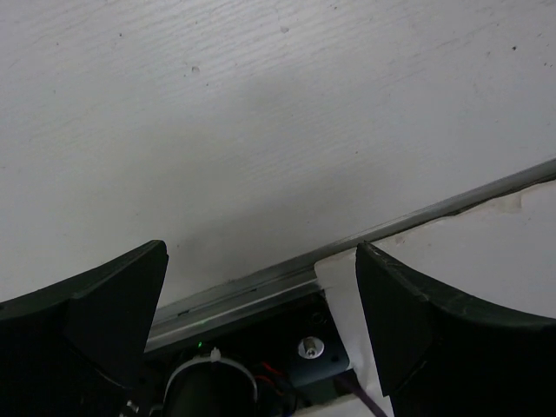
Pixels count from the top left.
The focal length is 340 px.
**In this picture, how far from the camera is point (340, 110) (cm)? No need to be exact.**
20 centimeters.

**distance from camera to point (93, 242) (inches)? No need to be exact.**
9 inches.

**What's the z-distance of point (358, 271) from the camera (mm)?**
147 millimeters.

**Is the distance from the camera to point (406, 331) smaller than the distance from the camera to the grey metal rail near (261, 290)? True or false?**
True.

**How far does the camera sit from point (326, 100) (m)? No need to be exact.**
0.20 meters.

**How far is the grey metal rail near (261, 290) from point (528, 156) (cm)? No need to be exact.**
19 centimeters.

